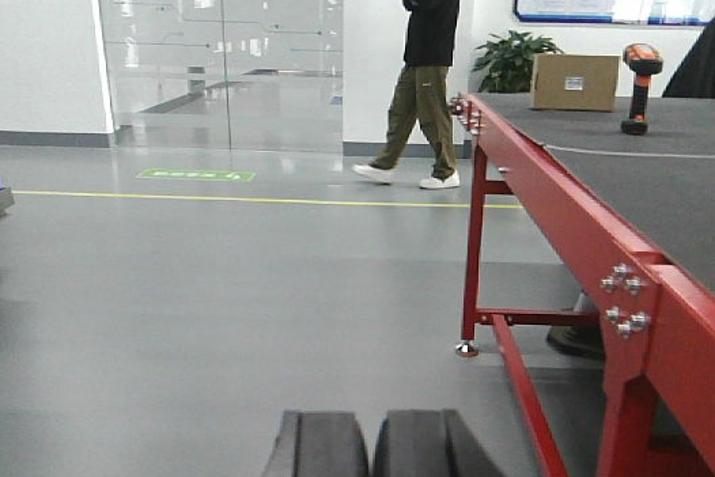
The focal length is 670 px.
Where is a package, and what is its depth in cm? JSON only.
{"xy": [566, 80], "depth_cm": 190.3}
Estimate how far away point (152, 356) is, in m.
2.10
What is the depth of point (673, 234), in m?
0.79
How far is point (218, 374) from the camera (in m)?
2.01
